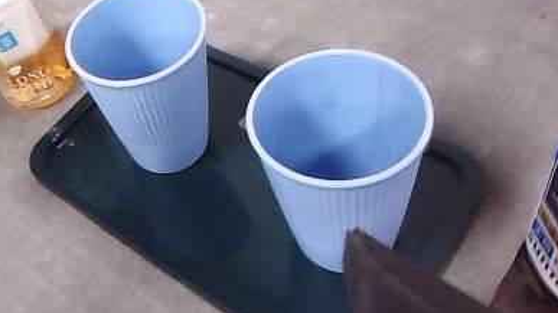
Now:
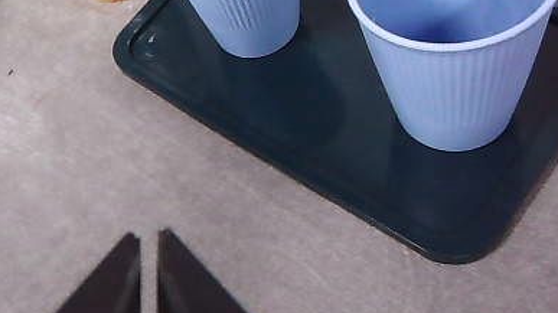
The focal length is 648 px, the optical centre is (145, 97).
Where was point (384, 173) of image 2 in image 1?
[283, 293]
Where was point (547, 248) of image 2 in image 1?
out of view
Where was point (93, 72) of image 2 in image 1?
[7, 180]
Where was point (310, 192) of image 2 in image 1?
[215, 310]
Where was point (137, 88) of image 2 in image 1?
[51, 199]
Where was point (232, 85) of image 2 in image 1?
[144, 200]
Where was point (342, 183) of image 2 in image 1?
[244, 302]
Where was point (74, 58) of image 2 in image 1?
out of view
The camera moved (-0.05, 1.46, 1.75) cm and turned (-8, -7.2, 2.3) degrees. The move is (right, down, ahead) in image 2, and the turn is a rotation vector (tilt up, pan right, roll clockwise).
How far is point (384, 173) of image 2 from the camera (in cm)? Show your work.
Match in image 1: (283, 293)
Lens distortion: small
Without the rotation = (283, 293) rotated by (8, 7.2, -2.3) degrees = (371, 195)
Parallax in y = 195 − 173 = 22 px
Pixels from centre = 195 − 97 = 98 px
Depth = (focal length × move down − pixels from centre × move ahead) ÷ parallax = (648 × 1.46 − 98 × 1.75) ÷ 22 = (946.08 − 171.5) ÷ 22 = 774.58 ÷ 22 = 35.2 cm
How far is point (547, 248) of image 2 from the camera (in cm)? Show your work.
Match in image 1: out of view, so can't triangulate
Estimated depth ≈ 30.6 cm
